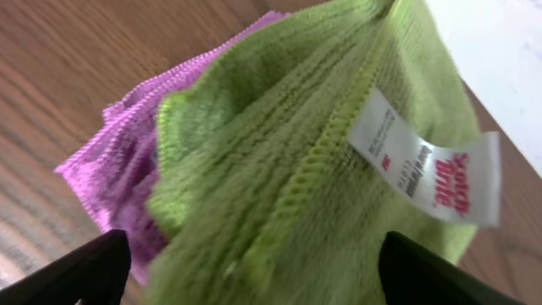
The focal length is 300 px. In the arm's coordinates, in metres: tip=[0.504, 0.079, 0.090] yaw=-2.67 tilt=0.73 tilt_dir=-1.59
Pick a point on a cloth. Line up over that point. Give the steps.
Cloth: at (109, 172)
Where the gripper would land: (190, 219)
Gap right in the image ~ -0.046 m
Gap up in the image ~ 0.027 m
Image right, in the arm's axes = (cos(yaw), sin(yaw)) = (cos(-2.67), sin(-2.67)) = (-0.891, -0.454)
Image up, in the arm's axes = (-sin(yaw), cos(yaw)) = (0.454, -0.891)
Move = gap right * image right + gap up * image up = -0.046 * (-0.891, -0.454) + 0.027 * (0.454, -0.891) = (0.053, -0.003) m
New position = tip + move = (0.504, 0.079) + (0.053, -0.003) = (0.557, 0.076) m
Distance to move = sqrt(0.053**2 + (-0.003)**2) = 0.053 m
Lined up before moving (within 0.02 m)? 0.053 >= 0.02, so no
